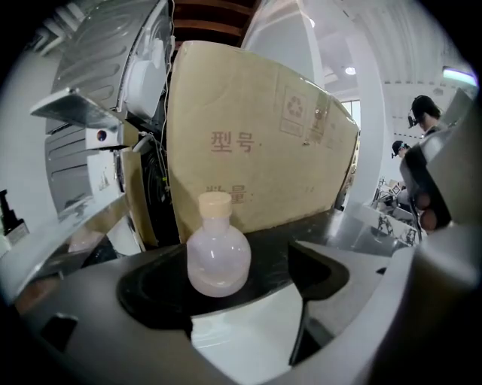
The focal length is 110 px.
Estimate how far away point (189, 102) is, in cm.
10.5
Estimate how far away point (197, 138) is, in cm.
12.7
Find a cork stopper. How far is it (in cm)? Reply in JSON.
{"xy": [215, 204], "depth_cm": 9.3}
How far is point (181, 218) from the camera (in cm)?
16.8
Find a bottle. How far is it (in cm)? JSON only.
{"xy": [218, 249], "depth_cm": 7.8}
